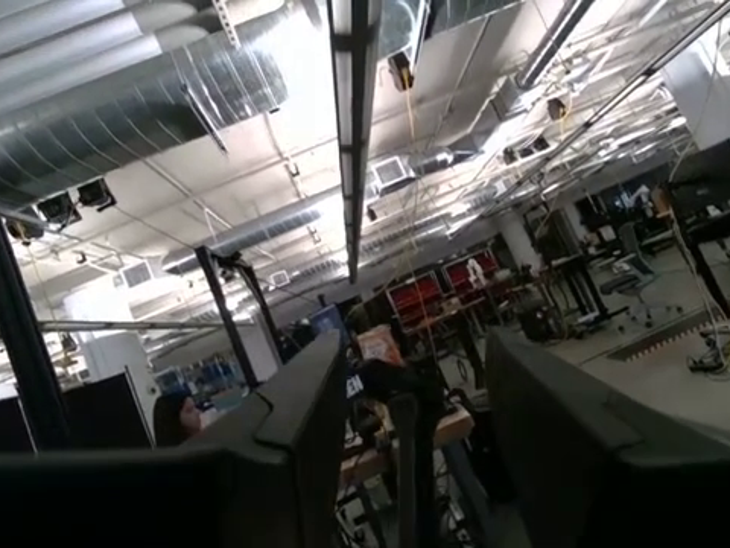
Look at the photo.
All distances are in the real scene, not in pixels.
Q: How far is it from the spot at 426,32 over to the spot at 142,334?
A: Measured in 3D, the distance from the spot at 426,32 to the spot at 142,334 is 4.3 metres.
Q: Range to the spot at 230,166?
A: Relative to the camera, the spot at 230,166 sits at a depth of 4.0 metres.
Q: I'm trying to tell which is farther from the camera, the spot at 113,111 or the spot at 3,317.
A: Comparing the spot at 3,317 and the spot at 113,111, the more distant object is the spot at 113,111.
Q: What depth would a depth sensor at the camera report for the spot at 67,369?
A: The z-distance from the camera to the spot at 67,369 is 4.8 metres.
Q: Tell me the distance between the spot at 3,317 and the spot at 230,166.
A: The distance from the spot at 3,317 to the spot at 230,166 is 3.5 metres.
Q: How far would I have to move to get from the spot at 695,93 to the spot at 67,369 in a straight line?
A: The distance from the spot at 695,93 to the spot at 67,369 is 6.7 metres.
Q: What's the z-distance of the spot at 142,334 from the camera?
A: The distance between the lens and the spot at 142,334 is 5.3 metres.
